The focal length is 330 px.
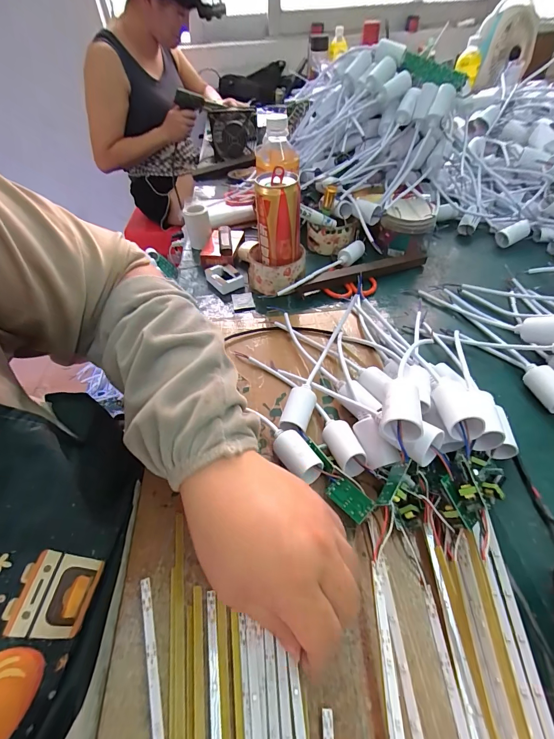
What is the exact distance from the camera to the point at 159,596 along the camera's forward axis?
0.808 feet

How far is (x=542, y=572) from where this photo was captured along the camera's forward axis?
24.9 cm

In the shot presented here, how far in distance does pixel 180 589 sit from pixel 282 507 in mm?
123

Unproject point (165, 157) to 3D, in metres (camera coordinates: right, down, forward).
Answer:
(-0.395, -0.754, 1.188)

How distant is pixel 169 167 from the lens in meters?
1.204

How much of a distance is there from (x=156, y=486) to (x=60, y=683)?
13.4 cm

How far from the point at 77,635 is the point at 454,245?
714 millimetres

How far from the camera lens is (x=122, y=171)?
1.235 metres

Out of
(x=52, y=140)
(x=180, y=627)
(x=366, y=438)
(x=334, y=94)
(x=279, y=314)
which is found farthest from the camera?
(x=52, y=140)

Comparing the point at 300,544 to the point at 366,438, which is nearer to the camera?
the point at 300,544

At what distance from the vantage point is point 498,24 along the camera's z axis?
1088mm

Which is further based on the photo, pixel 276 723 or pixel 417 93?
pixel 417 93

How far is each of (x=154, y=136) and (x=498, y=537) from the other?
1427 millimetres

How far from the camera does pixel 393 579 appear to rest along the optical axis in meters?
0.248

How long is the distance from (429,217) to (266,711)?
57.3 cm

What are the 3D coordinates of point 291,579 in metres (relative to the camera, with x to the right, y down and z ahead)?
(0.007, 0.107, 0.171)

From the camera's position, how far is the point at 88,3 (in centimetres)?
121.9

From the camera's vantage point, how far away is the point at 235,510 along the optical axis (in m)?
0.191

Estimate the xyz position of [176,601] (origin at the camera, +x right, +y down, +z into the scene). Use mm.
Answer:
(-73, 168, 243)

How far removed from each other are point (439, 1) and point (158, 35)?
1446 millimetres

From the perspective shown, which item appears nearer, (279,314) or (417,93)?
(279,314)

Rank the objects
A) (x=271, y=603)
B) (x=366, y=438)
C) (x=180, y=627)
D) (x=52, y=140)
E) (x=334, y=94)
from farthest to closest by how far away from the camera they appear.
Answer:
(x=52, y=140)
(x=334, y=94)
(x=366, y=438)
(x=180, y=627)
(x=271, y=603)

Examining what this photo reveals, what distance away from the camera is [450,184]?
66.7 centimetres
